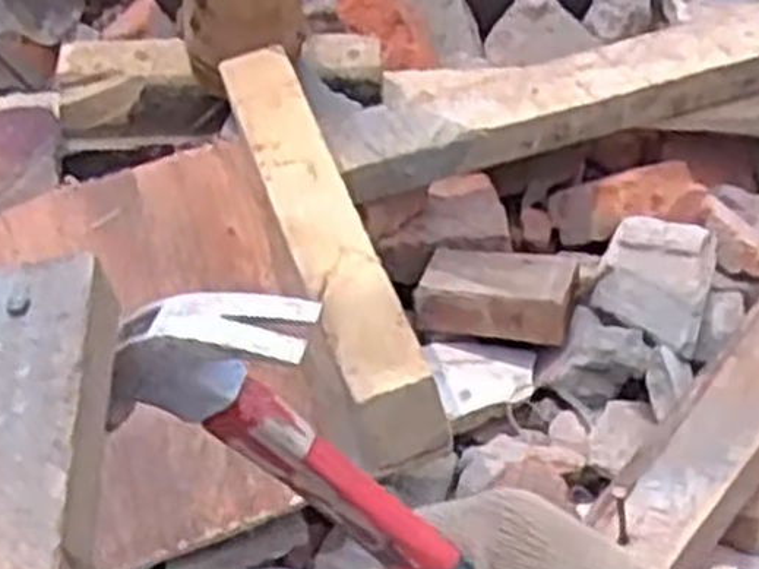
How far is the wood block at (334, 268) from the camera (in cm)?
65.1
